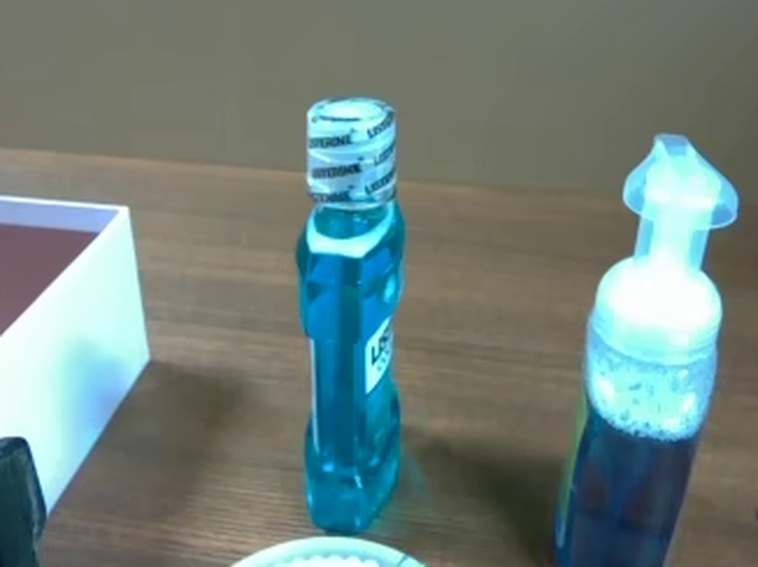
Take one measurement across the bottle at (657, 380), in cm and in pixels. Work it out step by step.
Actual span ≈ 4.1 cm
Endpoints: (585, 369), (712, 390)
Span in the image = sqrt((712 - 585)^2 + (390 - 369)^2) = 129 px
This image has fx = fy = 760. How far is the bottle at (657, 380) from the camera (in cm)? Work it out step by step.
Depth = focal length * actual span / span in the image = 760 * 4.1 / 129 = 24.2 cm
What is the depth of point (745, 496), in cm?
34.0
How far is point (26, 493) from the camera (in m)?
0.091
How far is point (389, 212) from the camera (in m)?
0.276
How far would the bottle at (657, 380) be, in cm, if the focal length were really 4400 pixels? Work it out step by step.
Depth = focal length * actual span / span in the image = 4400 * 4.1 / 129 = 139.8 cm
